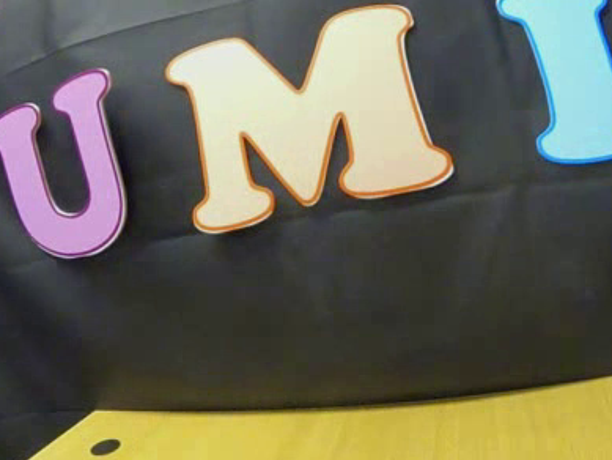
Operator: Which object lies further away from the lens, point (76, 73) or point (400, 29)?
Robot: Looks like point (76, 73).
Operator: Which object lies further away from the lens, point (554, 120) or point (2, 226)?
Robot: Looks like point (2, 226).
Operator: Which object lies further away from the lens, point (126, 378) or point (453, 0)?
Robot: Looks like point (126, 378).
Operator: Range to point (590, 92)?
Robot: Around 58.5 centimetres.
